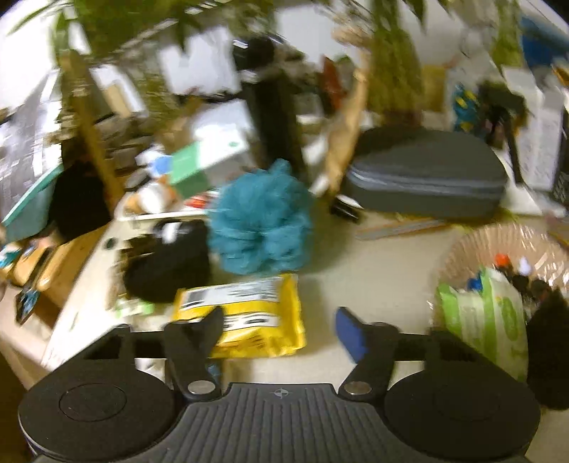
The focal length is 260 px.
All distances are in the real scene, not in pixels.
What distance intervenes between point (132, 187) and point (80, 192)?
285mm

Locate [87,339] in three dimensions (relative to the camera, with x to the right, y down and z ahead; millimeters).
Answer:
(-306, 145, 322)

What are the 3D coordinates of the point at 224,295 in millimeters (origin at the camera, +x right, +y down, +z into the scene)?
(-58, 49, 269)

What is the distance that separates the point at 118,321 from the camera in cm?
33.2

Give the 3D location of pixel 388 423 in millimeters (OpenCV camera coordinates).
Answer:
(22, 36, 43)

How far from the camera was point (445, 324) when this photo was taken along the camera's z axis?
20.6cm

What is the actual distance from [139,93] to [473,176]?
612 mm

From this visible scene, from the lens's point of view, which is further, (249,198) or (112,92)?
(112,92)

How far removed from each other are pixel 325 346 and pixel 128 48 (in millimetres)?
600

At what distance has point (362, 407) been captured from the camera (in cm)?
4.8

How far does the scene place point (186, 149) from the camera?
412mm

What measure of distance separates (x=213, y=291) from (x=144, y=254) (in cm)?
10.9

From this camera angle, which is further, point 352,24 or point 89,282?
point 89,282

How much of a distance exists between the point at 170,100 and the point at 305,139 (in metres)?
0.310

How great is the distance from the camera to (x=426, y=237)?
0.303 meters

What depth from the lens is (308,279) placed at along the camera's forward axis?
12.22 inches

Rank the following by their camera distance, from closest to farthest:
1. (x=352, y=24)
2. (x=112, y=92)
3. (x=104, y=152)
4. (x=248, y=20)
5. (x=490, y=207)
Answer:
(x=352, y=24) < (x=490, y=207) < (x=248, y=20) < (x=104, y=152) < (x=112, y=92)

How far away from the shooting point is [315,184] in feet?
1.307

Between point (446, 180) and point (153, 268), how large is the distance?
352mm

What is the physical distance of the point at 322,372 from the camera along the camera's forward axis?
23.7 cm

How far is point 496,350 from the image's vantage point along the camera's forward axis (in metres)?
0.158

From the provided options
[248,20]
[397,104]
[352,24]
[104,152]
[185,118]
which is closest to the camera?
[352,24]
